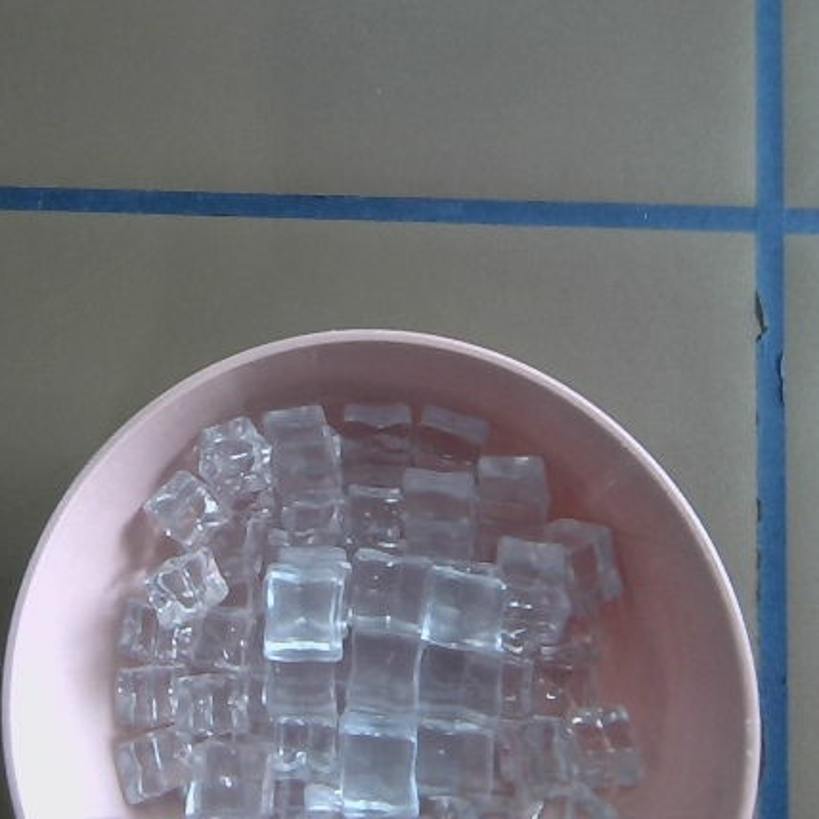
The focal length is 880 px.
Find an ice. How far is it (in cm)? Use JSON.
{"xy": [154, 760], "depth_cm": 28.8}
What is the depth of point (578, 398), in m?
0.243
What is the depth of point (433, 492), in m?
0.291
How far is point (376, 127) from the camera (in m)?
0.359
